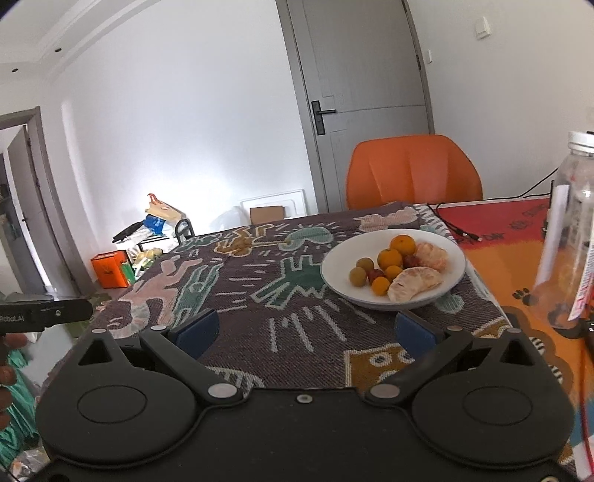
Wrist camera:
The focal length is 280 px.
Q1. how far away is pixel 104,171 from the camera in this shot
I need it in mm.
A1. 1951 mm.

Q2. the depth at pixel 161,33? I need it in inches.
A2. 56.8 in.

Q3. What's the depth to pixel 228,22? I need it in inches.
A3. 55.8 in.

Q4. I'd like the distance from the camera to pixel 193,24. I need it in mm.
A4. 1420 mm.

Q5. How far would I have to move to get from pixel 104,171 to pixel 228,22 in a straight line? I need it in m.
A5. 1.650 m.

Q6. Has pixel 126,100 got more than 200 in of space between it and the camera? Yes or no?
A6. No.

